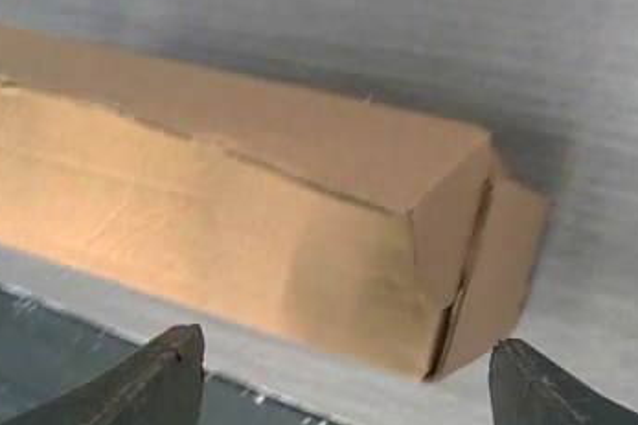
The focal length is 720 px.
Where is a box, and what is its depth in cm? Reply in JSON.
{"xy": [357, 229], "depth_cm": 16.0}
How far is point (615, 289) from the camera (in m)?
0.244
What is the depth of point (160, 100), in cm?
19.0
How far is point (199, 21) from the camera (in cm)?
29.3
